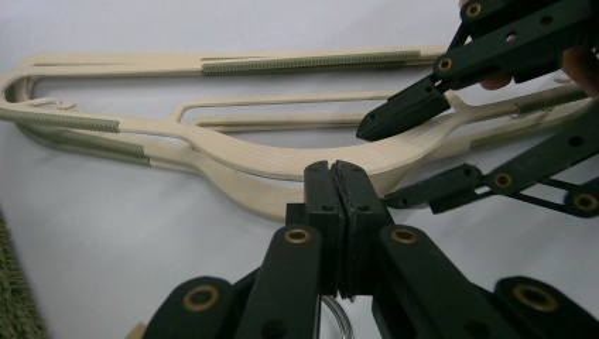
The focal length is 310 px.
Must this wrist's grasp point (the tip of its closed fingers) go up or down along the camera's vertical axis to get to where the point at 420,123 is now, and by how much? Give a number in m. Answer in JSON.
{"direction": "up", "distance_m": 0.028}

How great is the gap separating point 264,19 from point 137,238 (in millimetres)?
190

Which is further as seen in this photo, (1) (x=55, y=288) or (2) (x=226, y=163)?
(1) (x=55, y=288)

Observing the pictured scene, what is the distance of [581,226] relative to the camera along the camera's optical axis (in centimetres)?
17.3

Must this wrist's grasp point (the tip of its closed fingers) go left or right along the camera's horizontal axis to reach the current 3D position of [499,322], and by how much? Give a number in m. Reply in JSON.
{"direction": "right", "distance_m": 0.020}

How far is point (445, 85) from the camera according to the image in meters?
0.131

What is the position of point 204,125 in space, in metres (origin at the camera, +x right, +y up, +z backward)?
(-0.063, 0.030, -0.203)

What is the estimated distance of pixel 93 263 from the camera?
0.555 ft

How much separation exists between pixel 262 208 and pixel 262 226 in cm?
1.1

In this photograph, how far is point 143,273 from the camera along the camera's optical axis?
16.7 centimetres

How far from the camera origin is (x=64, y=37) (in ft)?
0.806

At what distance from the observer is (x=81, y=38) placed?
0.244 metres

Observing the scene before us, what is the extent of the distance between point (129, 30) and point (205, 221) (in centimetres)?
18.0

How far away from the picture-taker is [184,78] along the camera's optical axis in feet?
0.739

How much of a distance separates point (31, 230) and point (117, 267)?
0.060m

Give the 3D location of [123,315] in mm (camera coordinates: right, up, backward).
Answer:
(-92, -76, -158)

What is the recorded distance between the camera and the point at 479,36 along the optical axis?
12.9 cm

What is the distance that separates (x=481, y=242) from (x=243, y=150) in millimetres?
141

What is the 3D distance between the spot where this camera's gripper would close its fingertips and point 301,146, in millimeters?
89

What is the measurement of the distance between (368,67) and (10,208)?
0.248m

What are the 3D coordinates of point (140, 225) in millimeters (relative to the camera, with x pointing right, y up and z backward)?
(-93, -32, -178)

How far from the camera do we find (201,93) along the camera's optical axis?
0.219 m

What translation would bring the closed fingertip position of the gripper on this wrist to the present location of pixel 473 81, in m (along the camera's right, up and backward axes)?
(0.065, 0.045, -0.017)

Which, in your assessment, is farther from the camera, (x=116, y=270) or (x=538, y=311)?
(x=116, y=270)

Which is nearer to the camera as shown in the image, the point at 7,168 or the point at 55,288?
the point at 55,288

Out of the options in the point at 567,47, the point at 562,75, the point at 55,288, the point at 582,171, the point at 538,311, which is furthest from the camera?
the point at 562,75

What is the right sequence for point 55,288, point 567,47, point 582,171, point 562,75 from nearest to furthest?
point 567,47 → point 55,288 → point 582,171 → point 562,75
